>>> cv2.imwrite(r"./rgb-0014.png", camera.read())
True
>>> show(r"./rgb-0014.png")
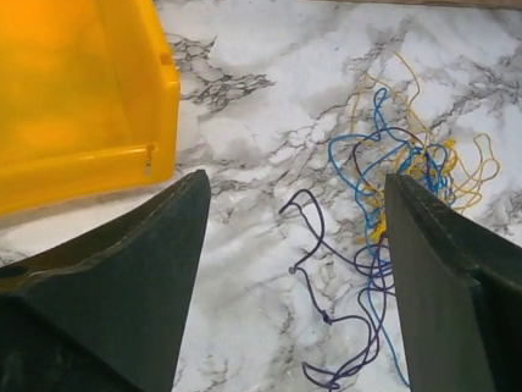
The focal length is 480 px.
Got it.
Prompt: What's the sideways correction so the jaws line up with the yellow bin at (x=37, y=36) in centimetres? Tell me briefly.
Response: 17.5 cm to the left, approximately.

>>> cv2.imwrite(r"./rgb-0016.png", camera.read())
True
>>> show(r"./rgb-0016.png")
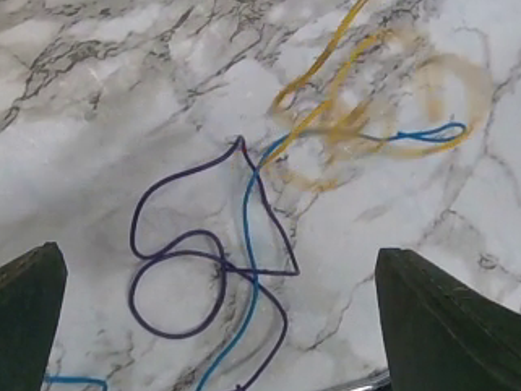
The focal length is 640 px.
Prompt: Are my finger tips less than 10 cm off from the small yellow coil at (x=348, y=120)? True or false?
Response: false

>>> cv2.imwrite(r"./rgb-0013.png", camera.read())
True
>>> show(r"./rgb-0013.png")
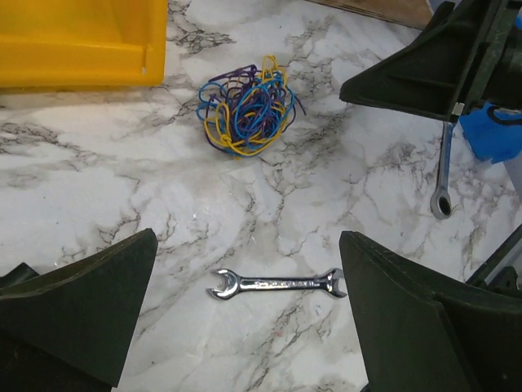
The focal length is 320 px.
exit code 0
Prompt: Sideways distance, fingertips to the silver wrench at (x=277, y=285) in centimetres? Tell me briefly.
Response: Probably 1.9 cm to the right.

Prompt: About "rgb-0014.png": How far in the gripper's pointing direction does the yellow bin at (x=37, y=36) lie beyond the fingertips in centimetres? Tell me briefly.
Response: Looks like 15.7 cm.

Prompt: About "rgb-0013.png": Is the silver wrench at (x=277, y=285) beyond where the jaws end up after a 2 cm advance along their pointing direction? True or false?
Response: true

